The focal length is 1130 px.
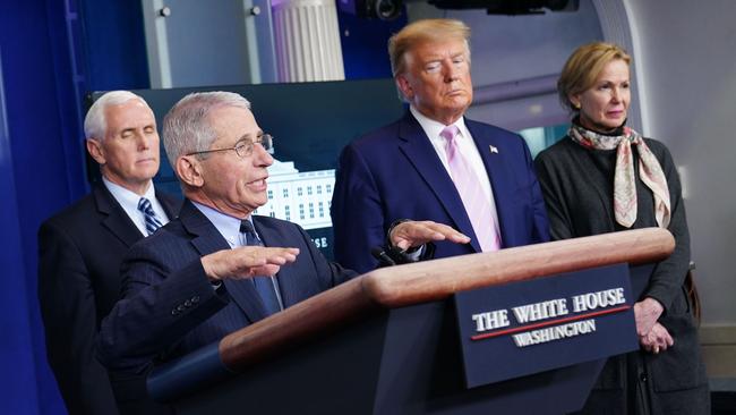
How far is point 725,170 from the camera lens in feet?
24.0

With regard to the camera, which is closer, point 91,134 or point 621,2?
point 91,134

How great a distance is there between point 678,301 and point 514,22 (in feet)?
18.4

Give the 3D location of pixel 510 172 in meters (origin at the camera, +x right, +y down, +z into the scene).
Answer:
(0.34, -0.08, 2.69)

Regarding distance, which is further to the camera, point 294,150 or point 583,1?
point 583,1

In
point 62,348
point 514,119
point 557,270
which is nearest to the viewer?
point 557,270

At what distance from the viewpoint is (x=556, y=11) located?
7648 millimetres

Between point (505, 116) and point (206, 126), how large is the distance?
22.2ft

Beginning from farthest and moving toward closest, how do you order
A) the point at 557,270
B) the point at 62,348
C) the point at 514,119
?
the point at 514,119
the point at 62,348
the point at 557,270

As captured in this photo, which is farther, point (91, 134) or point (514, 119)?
point (514, 119)

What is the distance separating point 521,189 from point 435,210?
23 centimetres

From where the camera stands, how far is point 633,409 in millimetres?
3057

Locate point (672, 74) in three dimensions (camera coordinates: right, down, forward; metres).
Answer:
(2.02, -0.88, 7.53)

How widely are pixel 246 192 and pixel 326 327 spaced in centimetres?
69

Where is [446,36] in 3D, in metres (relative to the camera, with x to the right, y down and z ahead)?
(0.19, -0.40, 2.69)

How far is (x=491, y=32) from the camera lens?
8633 mm

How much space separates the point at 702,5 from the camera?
729 cm

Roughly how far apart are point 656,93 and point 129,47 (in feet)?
12.6

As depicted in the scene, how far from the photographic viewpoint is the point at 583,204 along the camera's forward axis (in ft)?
10.3

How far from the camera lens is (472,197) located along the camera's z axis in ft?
8.68

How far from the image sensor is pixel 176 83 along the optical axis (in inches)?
210

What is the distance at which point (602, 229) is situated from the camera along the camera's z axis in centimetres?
310

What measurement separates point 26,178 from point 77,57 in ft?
2.12
